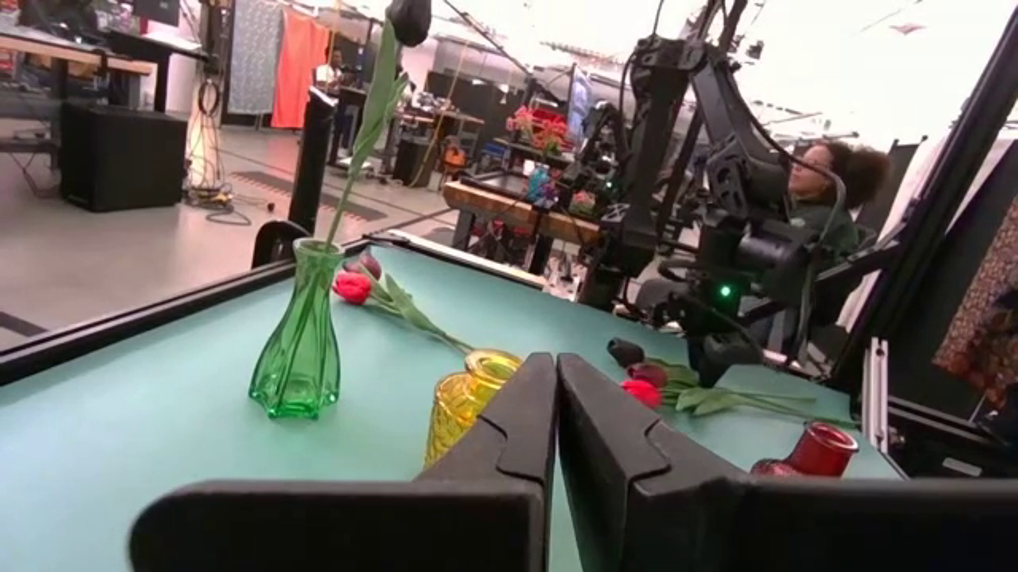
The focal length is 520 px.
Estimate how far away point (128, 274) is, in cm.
238.7
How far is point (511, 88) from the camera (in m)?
5.18
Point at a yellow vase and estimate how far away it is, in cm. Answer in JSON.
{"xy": [468, 388], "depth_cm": 32.8}
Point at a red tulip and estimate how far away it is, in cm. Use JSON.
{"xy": [352, 286], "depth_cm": 59.2}
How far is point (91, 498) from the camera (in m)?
0.28
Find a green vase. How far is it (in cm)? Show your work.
Pixel: (295, 380)
Opposite edges: (286, 417), (335, 247)
Apparent size = sqrt((335 - 286)^2 + (417 - 247)^2) = 177 px
True size ≈ 13.3 cm
Distance = focal length * true size / apparent size = 520 * 13.3 / 177 = 39.1 cm
